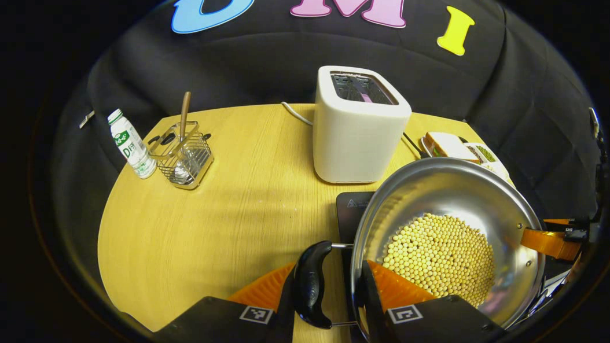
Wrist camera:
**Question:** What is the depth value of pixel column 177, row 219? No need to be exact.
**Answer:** 11in.

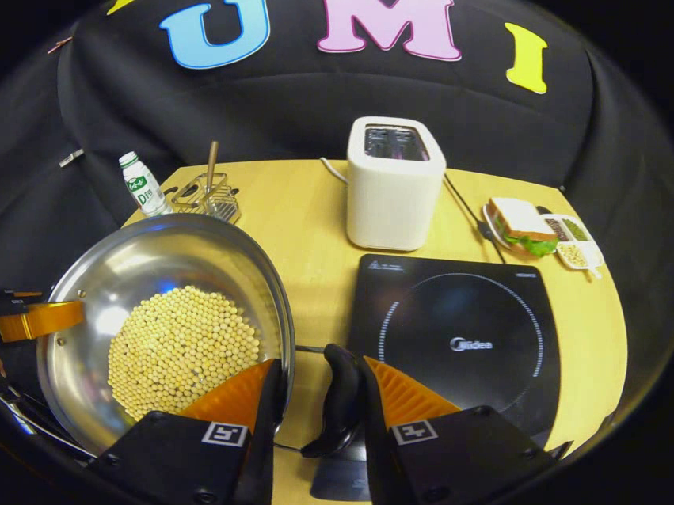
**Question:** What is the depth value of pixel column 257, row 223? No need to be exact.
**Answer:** 19in.

